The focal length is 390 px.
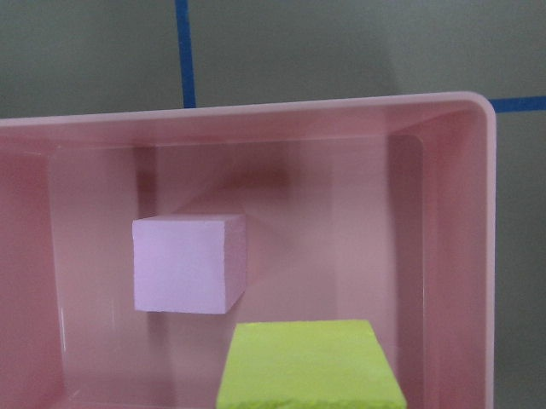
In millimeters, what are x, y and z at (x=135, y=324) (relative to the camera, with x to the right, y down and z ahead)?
(-116, 102, 330)

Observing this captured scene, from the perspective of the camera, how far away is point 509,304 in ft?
0.953

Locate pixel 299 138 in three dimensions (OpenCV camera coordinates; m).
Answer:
(0.020, -0.049, 0.295)

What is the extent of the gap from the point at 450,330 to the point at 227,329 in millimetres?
167

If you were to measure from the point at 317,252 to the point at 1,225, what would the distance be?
0.235 m

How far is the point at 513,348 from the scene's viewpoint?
0.960ft

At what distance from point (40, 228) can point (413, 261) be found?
0.299m

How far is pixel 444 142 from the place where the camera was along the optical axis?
252 mm

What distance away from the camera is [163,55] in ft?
1.025

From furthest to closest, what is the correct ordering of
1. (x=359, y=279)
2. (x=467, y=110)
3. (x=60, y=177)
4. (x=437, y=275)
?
(x=60, y=177) → (x=359, y=279) → (x=437, y=275) → (x=467, y=110)

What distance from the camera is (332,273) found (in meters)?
0.303

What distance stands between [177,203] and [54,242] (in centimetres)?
11.6

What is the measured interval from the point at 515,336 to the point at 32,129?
359mm

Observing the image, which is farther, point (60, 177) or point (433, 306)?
point (60, 177)

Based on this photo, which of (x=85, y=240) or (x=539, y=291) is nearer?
(x=539, y=291)

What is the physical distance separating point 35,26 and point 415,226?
0.347 m

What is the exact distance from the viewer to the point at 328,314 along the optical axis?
0.306 metres

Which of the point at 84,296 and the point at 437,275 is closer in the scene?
the point at 437,275

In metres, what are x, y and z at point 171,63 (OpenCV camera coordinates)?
(-0.080, -0.111, 0.312)

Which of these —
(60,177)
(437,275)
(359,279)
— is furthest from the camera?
(60,177)

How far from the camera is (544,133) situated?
278 mm

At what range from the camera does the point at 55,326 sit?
33.9 cm

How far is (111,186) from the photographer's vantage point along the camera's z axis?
0.323 metres
